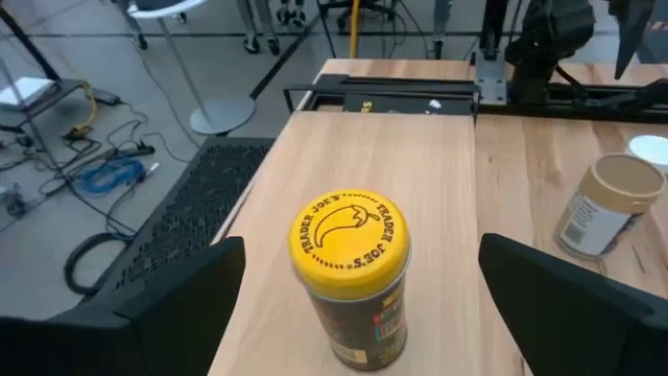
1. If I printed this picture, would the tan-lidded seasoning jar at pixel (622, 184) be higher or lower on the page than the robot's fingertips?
higher
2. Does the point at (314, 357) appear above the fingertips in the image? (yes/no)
no
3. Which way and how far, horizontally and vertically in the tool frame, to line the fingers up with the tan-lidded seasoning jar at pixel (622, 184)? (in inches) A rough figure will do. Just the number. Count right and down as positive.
[10, 2]
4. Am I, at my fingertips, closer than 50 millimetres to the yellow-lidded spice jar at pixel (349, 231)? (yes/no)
yes
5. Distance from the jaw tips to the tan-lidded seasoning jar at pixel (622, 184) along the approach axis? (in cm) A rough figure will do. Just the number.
20
